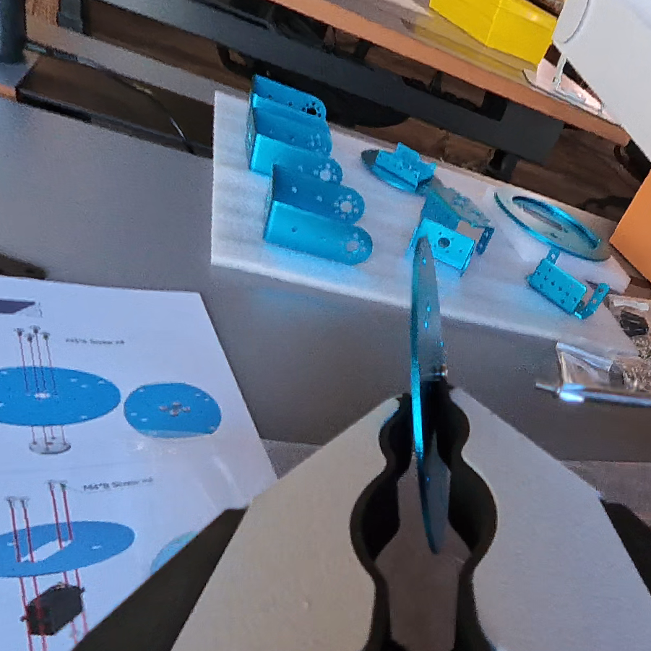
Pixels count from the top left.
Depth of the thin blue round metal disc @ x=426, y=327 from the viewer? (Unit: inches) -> 5.0
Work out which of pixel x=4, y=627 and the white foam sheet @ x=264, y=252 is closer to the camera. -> pixel x=4, y=627
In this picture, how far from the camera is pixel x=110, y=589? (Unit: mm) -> 178
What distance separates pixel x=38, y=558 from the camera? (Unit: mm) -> 182
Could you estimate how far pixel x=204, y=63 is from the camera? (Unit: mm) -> 3267
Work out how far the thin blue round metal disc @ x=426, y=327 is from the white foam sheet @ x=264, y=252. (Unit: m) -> 0.251
